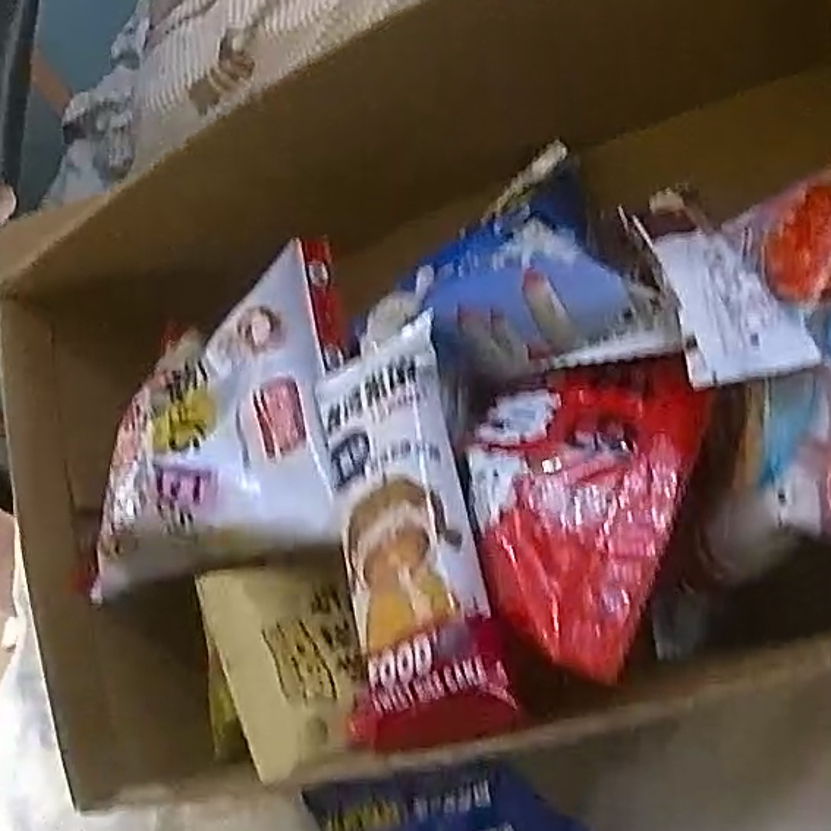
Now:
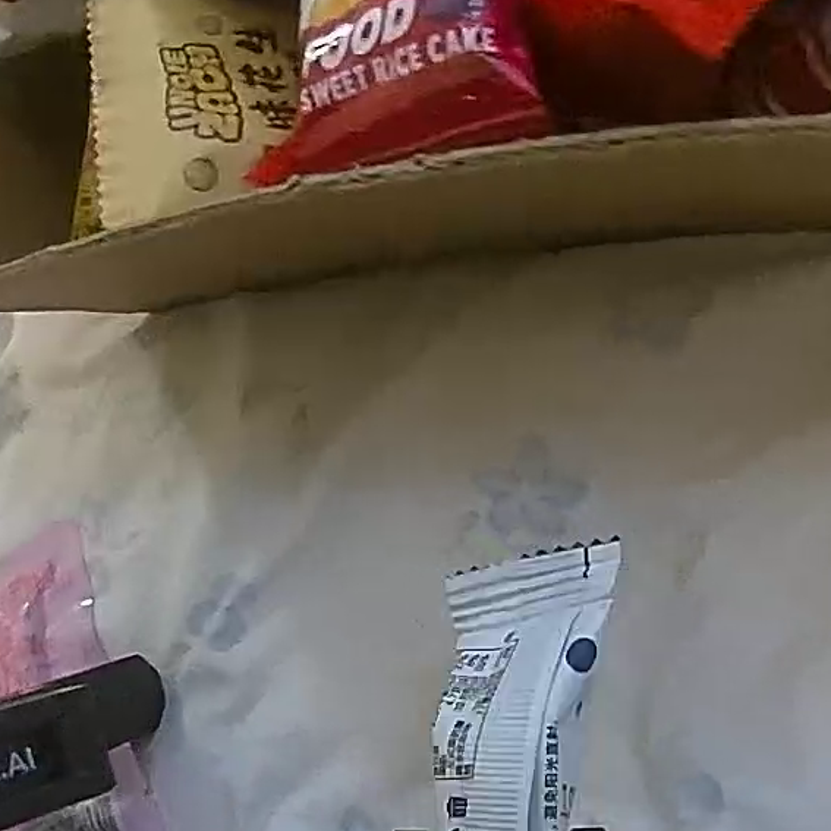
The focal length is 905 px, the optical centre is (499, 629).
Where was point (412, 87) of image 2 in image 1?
[441, 702]
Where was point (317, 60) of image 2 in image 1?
[378, 678]
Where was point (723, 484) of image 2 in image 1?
out of view
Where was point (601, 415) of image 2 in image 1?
[617, 822]
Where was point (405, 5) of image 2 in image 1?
[424, 645]
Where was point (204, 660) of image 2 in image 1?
out of view
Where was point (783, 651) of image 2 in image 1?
out of view
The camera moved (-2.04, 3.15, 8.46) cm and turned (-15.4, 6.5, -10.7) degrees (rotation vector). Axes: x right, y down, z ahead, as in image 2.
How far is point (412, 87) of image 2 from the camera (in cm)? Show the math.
Same point in image 1: (441, 702)
Lens distortion: too large to triangulate
Depth by eye ≈ 10.6 cm
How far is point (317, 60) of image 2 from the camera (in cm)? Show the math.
Same point in image 1: (378, 678)
Lens distortion: too large to triangulate
Depth by eye ≈ 11.0 cm
